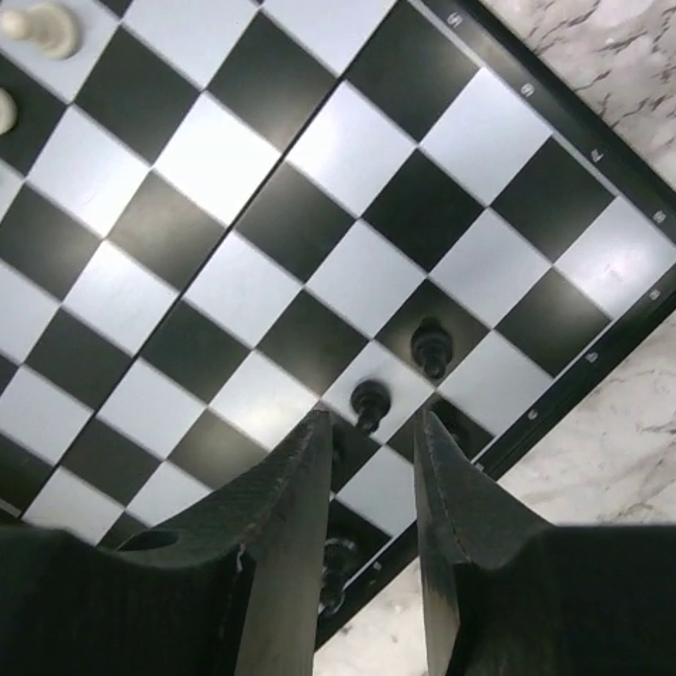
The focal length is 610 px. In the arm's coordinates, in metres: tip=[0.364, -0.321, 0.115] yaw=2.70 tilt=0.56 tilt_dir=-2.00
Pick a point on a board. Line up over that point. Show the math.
Board: pixel (302, 175)
Where the gripper would land: (380, 328)
Error right in the image ≈ -0.026 m
Error up in the image ≈ 0.055 m
Image right, in the arm's axes = (cos(yaw), sin(yaw)) = (cos(2.70), sin(2.70)) = (-0.904, 0.427)
Image up, in the arm's axes = (-sin(yaw), cos(yaw)) = (-0.427, -0.904)
Move = error right * image right + error up * image up = -0.026 * (-0.904, 0.427) + 0.055 * (-0.427, -0.904) = (0.000, -0.061) m
Target = tip + move = (0.364, -0.321) + (0.000, -0.061) = (0.364, -0.382) m
Length of the move = sqrt(0.000^2 + (-0.061)^2) = 0.061 m
Already lined up (within 0.02 m)? 0.061 >= 0.02, so no
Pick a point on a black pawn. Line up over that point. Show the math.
Black pawn: pixel (368, 397)
Where the gripper would land: (380, 328)
Error right in the image ≈ -0.005 m
Error up in the image ≈ -0.025 m
Image right, in the arm's axes = (cos(yaw), sin(yaw)) = (cos(2.70), sin(2.70)) = (-0.904, 0.427)
Image up, in the arm's axes = (-sin(yaw), cos(yaw)) = (-0.427, -0.904)
Move = error right * image right + error up * image up = -0.005 * (-0.904, 0.427) + (-0.025) * (-0.427, -0.904) = (0.015, 0.020) m
Target = tip + move = (0.364, -0.321) + (0.015, 0.020) = (0.379, -0.301) m
Length of the move = sqrt(0.015^2 + 0.020^2) = 0.025 m
Already lined up (within 0.02 m)? 0.025 >= 0.02, so no
